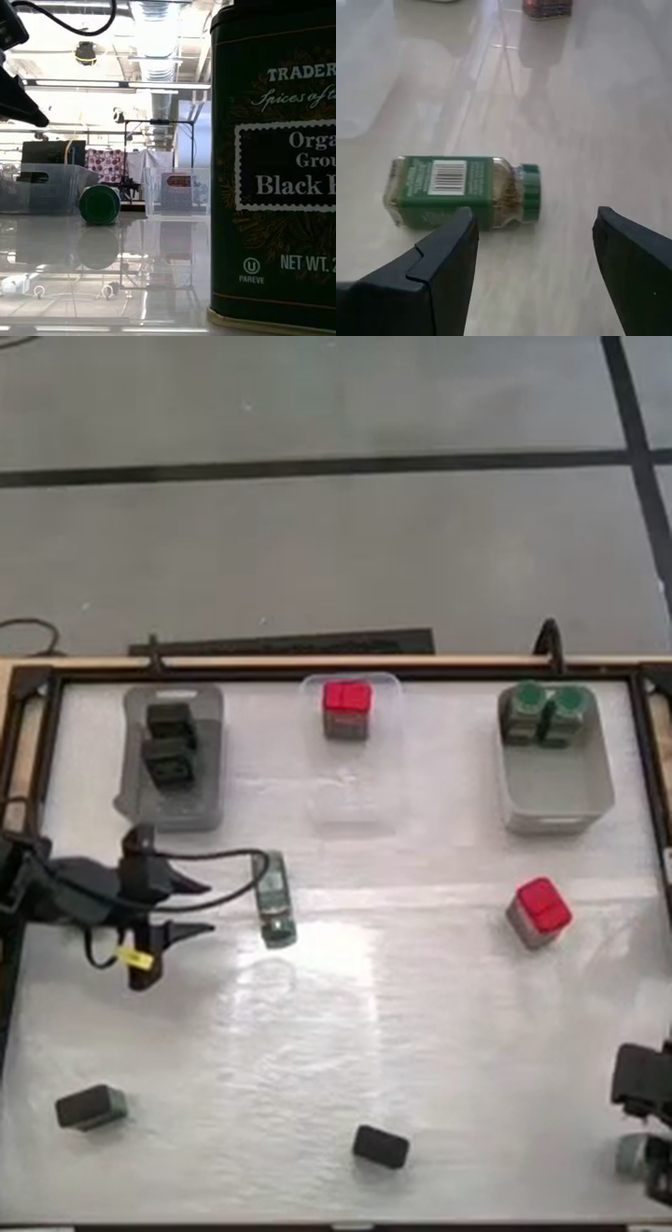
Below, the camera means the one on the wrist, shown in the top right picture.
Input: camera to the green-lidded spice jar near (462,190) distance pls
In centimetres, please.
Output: 20.5 cm
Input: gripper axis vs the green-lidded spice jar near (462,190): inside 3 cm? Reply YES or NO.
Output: NO
